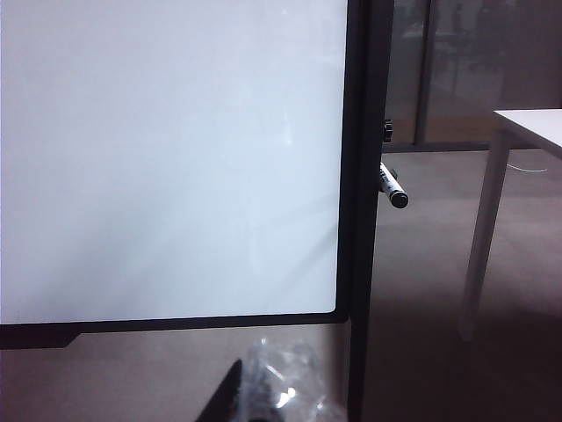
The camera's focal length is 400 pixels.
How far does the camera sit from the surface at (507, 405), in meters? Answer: ~1.135 m
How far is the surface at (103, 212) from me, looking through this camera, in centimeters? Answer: ~42.3 cm
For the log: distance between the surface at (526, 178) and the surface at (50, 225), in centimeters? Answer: ~291.8 cm
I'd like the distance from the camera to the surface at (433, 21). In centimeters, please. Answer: ~285.5 cm
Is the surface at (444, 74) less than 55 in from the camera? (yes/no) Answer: no
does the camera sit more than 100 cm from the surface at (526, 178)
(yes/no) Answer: yes
